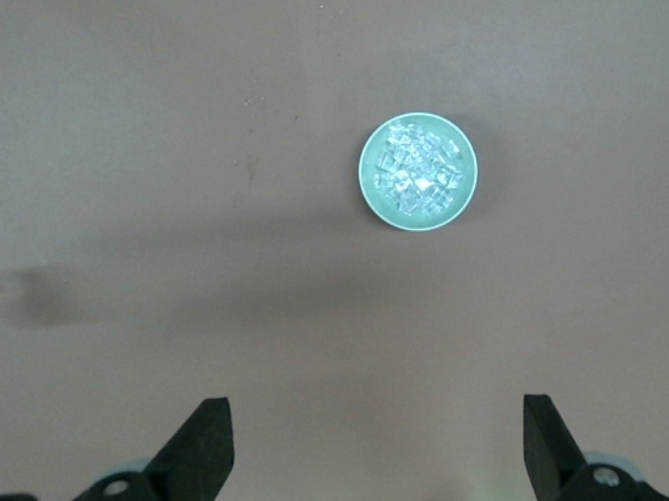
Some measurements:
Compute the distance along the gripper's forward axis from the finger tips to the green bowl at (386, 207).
17.6 inches forward.
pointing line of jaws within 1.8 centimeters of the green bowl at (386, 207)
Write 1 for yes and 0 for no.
0
